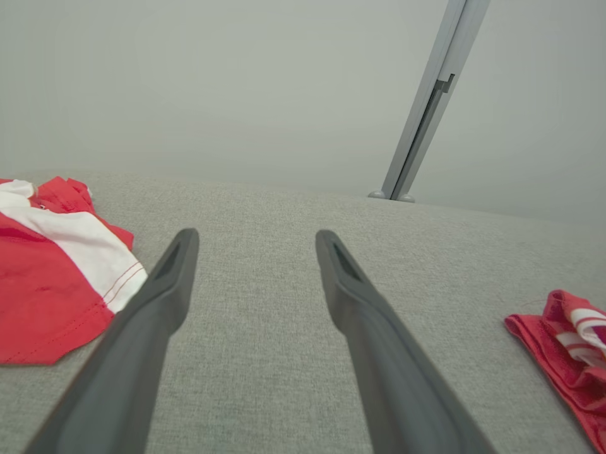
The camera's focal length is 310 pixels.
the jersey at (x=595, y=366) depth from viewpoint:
20.1 cm
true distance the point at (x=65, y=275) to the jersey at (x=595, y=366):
33.7 cm
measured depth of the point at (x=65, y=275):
18.3 cm
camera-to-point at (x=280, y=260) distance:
26.6 cm
